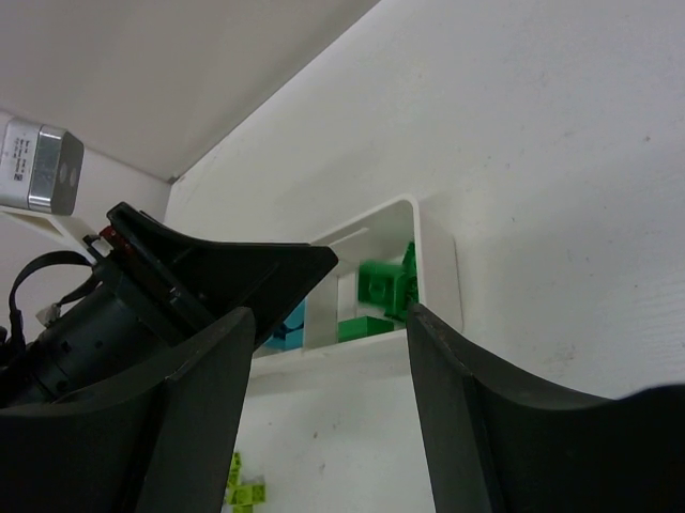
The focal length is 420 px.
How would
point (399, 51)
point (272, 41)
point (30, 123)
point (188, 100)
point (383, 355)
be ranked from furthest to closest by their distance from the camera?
point (188, 100), point (272, 41), point (399, 51), point (383, 355), point (30, 123)

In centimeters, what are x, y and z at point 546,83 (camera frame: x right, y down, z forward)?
(14.7, -12.8, 30.5)

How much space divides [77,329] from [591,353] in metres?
0.272

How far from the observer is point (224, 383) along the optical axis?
0.113 metres

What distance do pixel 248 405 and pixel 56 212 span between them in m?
0.311

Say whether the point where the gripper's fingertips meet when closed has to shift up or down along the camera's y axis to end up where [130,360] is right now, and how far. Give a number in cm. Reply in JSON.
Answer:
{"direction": "down", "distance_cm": 3.3}

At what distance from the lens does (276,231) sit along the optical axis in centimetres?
52.0

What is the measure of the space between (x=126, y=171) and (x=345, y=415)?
2.668 ft

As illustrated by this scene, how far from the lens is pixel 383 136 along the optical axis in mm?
424

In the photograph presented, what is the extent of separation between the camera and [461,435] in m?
0.081

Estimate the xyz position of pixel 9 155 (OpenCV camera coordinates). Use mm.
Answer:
(-157, -49, 195)

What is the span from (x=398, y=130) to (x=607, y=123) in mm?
188

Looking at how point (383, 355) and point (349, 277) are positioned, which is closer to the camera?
point (383, 355)

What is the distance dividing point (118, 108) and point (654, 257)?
815 millimetres

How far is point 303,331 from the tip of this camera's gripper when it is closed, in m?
0.208

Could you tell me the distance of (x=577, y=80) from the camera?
287mm

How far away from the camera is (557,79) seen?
300 mm

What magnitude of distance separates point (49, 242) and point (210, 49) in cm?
47.8

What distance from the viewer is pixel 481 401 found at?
7.0 centimetres

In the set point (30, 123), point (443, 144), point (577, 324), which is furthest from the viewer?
point (443, 144)

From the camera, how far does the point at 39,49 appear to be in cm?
62.8

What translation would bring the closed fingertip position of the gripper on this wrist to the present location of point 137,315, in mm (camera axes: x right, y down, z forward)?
(-97, 9, 58)

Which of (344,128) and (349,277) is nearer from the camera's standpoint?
(349,277)

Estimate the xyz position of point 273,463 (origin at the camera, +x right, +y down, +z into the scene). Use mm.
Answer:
(-67, 191, 394)

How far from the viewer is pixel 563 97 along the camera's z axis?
291 mm

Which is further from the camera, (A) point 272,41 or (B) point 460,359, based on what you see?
(A) point 272,41

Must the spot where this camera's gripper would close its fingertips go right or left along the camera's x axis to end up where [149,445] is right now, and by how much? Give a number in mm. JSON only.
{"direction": "left", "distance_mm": 28}
